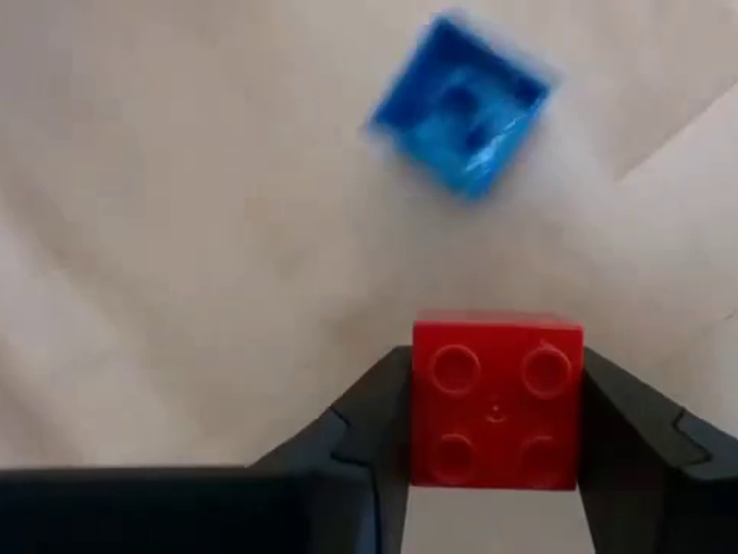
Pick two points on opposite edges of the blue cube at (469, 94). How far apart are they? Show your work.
True size ≈ 3.2 cm
Edges: (422, 168), (498, 51)
Size in pixels = √((498 - 422)² + (168 - 51)²) = 140 px
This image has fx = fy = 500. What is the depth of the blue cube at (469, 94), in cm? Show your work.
Depth = focal length · true size / size in pixels = 500 · 3.2 / 140 = 11.4 cm
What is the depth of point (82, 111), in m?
0.15
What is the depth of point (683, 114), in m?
0.13
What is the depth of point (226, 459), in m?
0.15
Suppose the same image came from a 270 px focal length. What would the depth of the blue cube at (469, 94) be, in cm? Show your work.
Depth = focal length · true size / size in pixels = 270 · 3.2 / 140 = 6.2 cm
